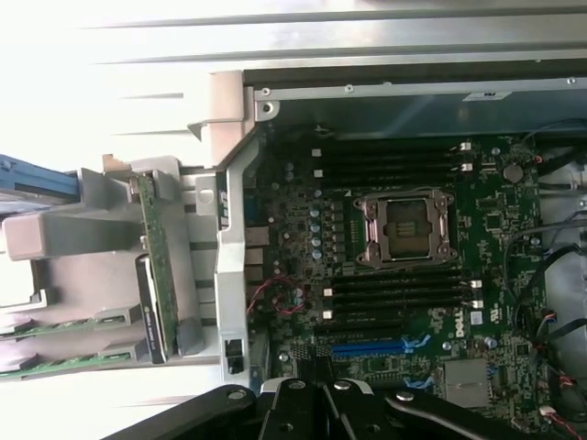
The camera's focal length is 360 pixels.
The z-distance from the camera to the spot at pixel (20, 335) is 34.5 cm.
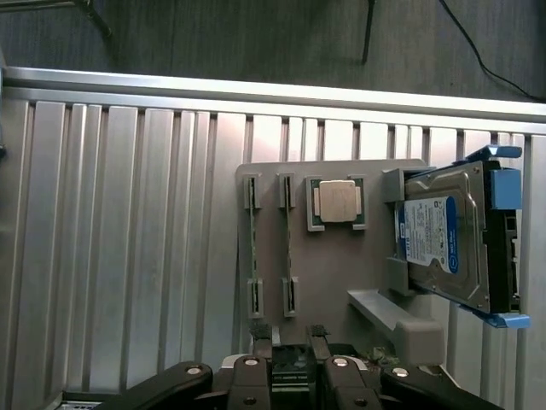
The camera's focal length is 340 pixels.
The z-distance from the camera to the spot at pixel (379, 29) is 128.1 cm.
